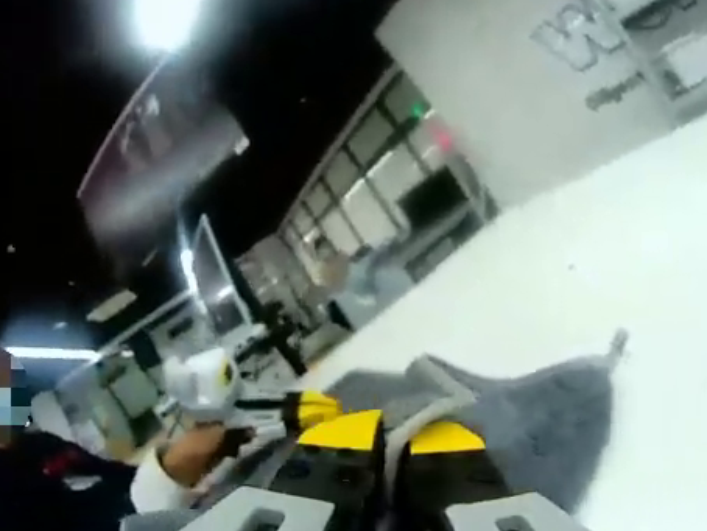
At what distance from the camera does the surface at column 393, row 119 appear? Roughly is fine. -> ~12 ft.
The surface at column 566, row 130 vs the surface at column 502, row 371: is the first one farther from the camera? Yes or no? -> Yes.
Which has more distance from the camera: the surface at column 140, row 145 or the surface at column 547, row 108? -> The surface at column 547, row 108.
The surface at column 481, row 240 — depth? Roughly is fine. -> ~3 ft.
Estimate the distance between the camera and the surface at column 394, row 0. Roughly is fine. -> ~7 ft.
how far the surface at column 502, row 371 from the surface at column 394, row 0
Roughly is fine. -> ~10 ft.
